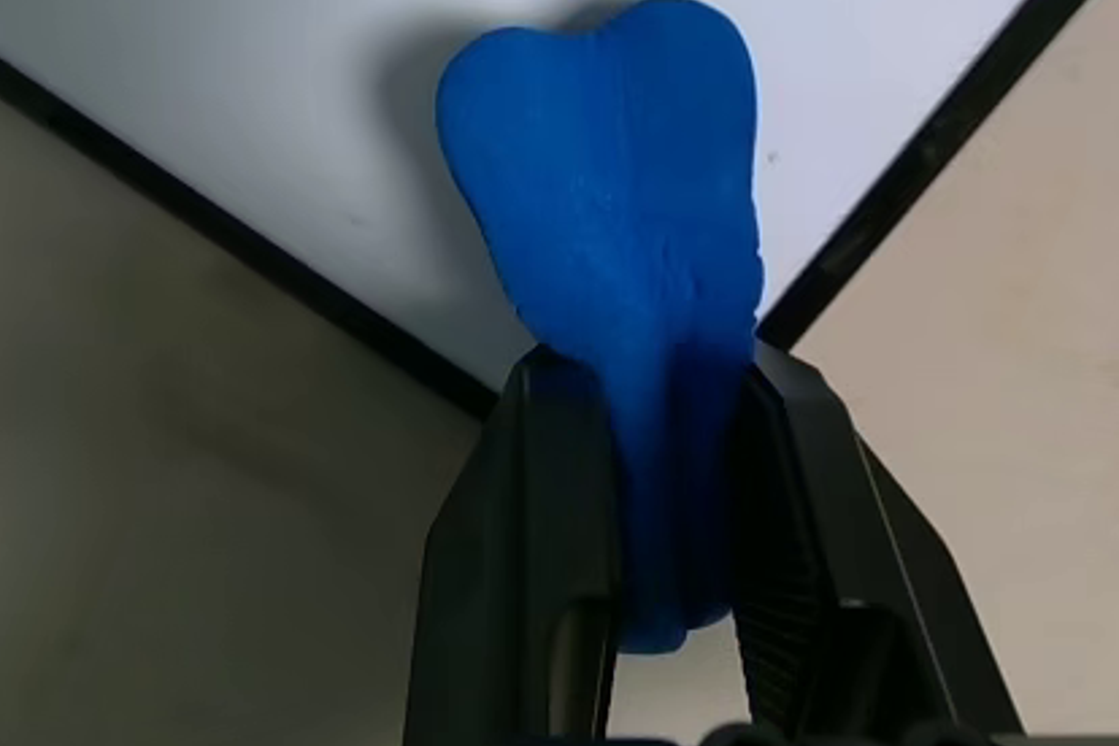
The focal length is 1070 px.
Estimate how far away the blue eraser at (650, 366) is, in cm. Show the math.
Physical size: about 6.6 cm
Opposite edges: (582, 35), (704, 623)
Size in pixels = sqrt((704 - 582)^2 + (623 - 35)^2) = 601 px
Distance = focal length * physical size / size in pixels = 1070 * 6.6 / 601 = 11.8 cm
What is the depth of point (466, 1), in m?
0.136
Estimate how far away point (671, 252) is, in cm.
11.8
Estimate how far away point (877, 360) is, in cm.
15.4
